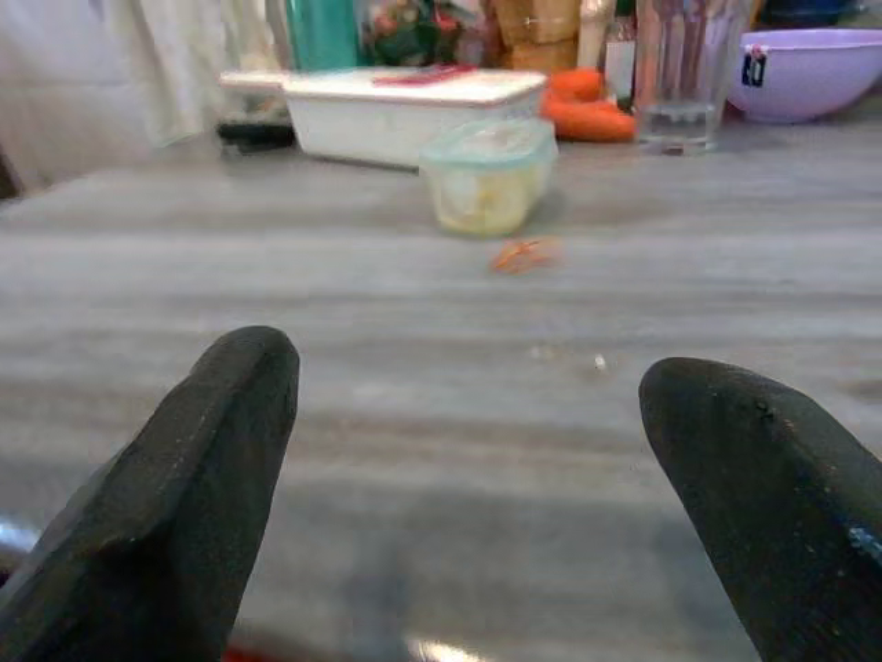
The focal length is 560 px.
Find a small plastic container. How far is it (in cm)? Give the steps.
Position in the image: (488, 168)
Edge pixels: (425, 177), (549, 177)
Size in pixels = 549 − 425 = 124 px
Physical size ≈ 6.5 cm
Depth = focal length × physical size ÷ size in pixels = 560 × 6.5 ÷ 124 = 29.4 cm
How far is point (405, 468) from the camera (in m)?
0.149
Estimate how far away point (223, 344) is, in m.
0.088
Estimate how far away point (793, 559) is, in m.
0.065
